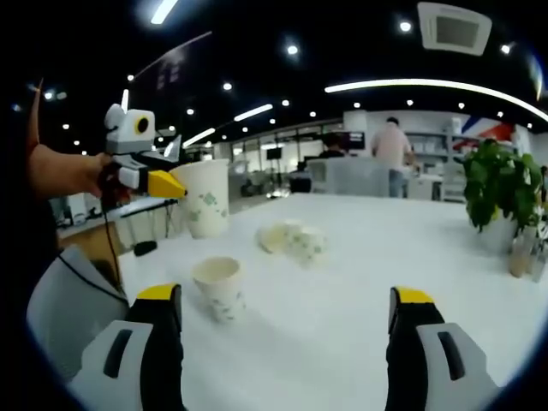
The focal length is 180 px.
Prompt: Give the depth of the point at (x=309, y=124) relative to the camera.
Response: 5.519 m

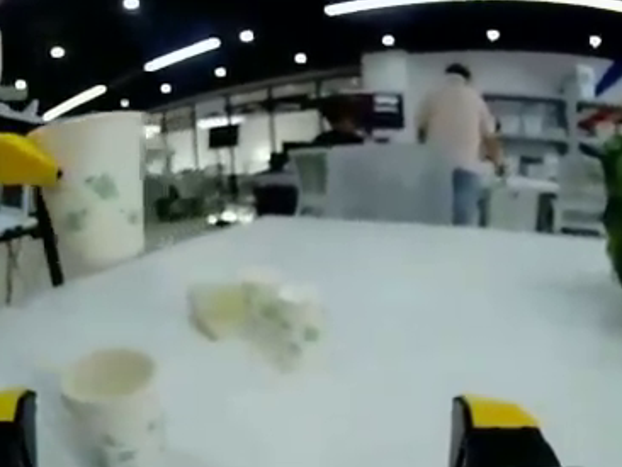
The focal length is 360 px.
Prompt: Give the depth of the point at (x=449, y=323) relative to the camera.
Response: 0.467 m

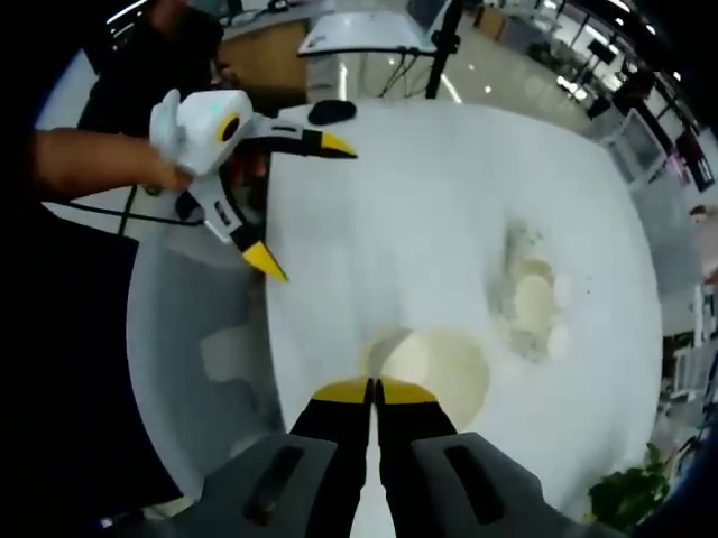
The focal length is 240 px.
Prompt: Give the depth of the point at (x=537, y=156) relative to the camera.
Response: 0.422 m

